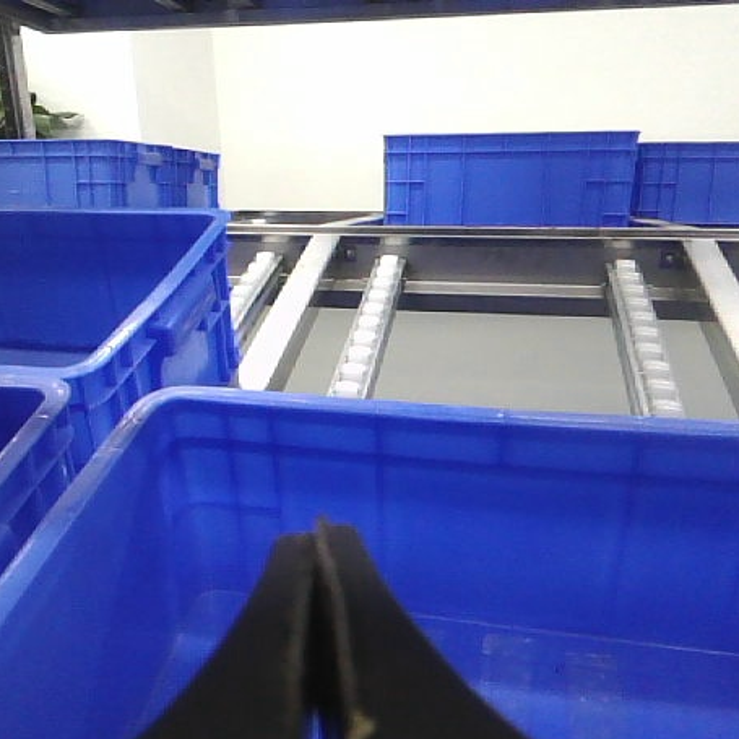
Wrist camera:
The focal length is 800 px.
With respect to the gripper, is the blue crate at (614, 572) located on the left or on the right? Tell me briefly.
Right, no doubt.
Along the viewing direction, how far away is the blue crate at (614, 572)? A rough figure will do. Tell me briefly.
It's about 47 cm away.
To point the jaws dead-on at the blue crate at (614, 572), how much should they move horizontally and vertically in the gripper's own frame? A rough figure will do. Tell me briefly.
It's 18 cm to the right and 21 cm down.
